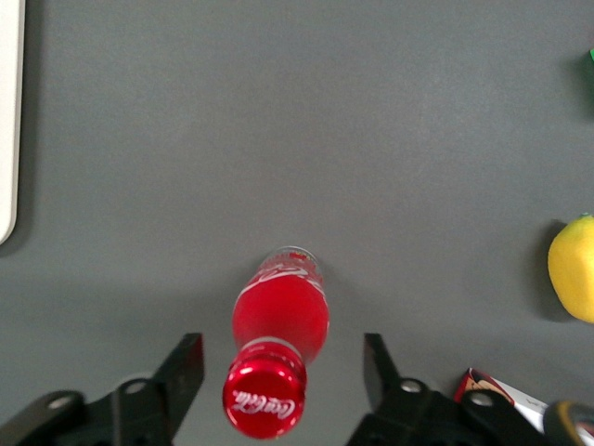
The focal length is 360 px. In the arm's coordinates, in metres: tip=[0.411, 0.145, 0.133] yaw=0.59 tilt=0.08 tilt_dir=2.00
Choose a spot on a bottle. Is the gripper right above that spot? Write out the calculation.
Bottle: at (279, 317)
Going straight down, the gripper lands at: (278, 346)
Error right in the picture ≈ 0.000 m
Error up in the picture ≈ 0.009 m
Picture right, in the arm's axes = (cos(yaw), sin(yaw)) = (cos(0.59), sin(0.59)) = (0.831, 0.556)
Picture up, in the arm's axes = (-sin(yaw), cos(yaw)) = (-0.556, 0.831)
Move = error right × picture right + error up × picture up = 0.000 × (0.831, 0.556) + 0.009 × (-0.556, 0.831) = (-0.005, 0.007) m
Goal = tip + move = (0.411, 0.145) + (-0.005, 0.007) = (0.406, 0.152) m
Length of the move = √((-0.005)² + 0.007²) = 0.009 m
Lined up (within 0.02 m)? 0.009 < 0.02, so yes
